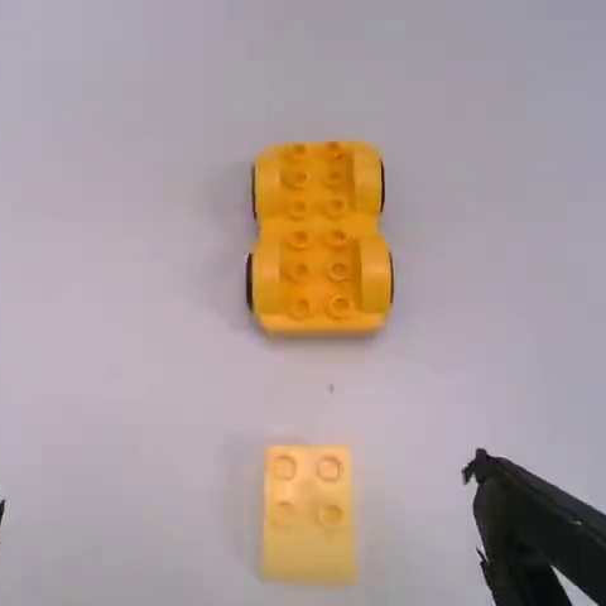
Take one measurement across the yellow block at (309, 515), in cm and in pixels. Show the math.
True span ≈ 3.1 cm
Edge pixels: (264, 515), (352, 515)
Span in pixels = 352 - 264 = 88 px
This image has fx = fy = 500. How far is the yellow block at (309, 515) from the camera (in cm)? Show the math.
Distance from the camera = focal length · true span / span in pixels = 500 · 3.1 / 88 = 17.6 cm
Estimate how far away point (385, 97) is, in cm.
26.8
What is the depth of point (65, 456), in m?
0.216
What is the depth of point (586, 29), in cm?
26.6
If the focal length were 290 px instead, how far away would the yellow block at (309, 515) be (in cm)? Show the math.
Distance from the camera = focal length · true span / span in pixels = 290 · 3.1 / 88 = 10.2 cm
